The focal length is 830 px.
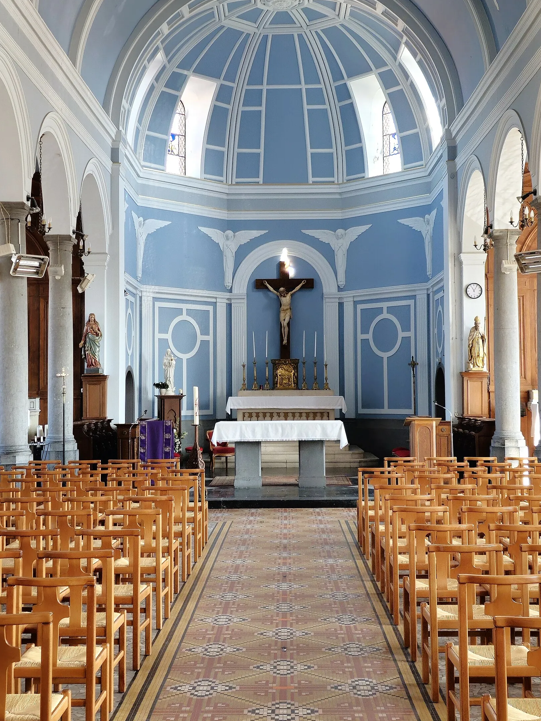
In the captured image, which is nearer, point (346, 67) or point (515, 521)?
point (515, 521)

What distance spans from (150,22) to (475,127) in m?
6.59

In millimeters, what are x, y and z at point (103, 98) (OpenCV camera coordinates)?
(-3241, -5091, 15987)

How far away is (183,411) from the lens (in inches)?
812

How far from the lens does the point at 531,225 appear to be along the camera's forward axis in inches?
562

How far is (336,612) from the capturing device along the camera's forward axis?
6.75 meters

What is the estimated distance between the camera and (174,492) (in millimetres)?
8064

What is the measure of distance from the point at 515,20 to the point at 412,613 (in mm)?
9790

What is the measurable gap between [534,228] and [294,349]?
785cm

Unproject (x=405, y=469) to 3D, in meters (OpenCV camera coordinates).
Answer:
(1.63, 1.32, 10.04)

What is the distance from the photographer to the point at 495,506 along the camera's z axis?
22.7ft

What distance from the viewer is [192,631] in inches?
245

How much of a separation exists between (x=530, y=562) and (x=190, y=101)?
59.9ft

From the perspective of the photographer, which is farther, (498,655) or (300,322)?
(300,322)

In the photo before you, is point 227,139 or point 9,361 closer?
point 9,361

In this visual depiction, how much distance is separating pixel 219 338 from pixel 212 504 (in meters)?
9.35

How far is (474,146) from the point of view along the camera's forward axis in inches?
597

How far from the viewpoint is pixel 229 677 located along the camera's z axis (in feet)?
17.0

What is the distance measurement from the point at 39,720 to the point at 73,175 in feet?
39.0

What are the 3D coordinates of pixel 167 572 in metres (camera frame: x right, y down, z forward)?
(-0.84, 1.73, 6.86)

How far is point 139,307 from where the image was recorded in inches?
802

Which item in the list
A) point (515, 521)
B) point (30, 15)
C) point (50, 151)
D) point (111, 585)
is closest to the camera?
point (111, 585)

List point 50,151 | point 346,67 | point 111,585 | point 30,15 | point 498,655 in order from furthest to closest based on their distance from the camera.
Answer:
point 346,67 > point 50,151 > point 30,15 > point 111,585 > point 498,655
